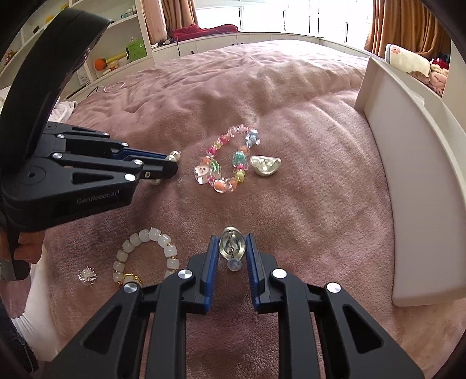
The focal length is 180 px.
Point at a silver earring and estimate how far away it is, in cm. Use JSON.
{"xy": [232, 248], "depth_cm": 12.2}
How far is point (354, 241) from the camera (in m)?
0.12
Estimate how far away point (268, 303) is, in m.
0.06
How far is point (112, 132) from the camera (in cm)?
21.3
